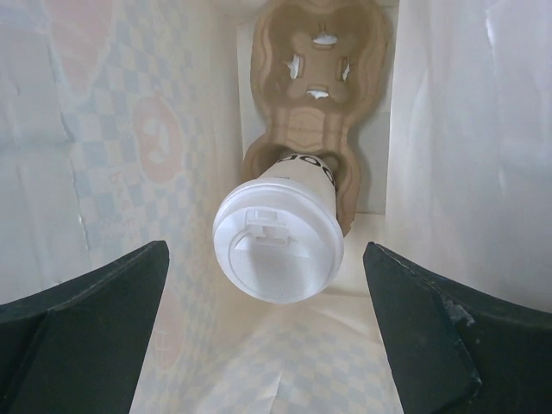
What's nearer the camera in this picture, the spot at (154, 338) or the spot at (112, 291)?
the spot at (112, 291)
What's nearer the camera in this picture, the spot at (90, 142) or the spot at (40, 177)?
the spot at (40, 177)
What's nearer the camera in this picture, the spot at (346, 316) or the spot at (392, 326)?
the spot at (392, 326)
The spot at (112, 291) and the spot at (346, 316): distance?
9.7 inches
Please compute the straight-line distance between the spot at (40, 177) and the spot at (392, 326).
5.6 inches
From this vantage point, how far off is the spot at (236, 390)?
8.4 inches
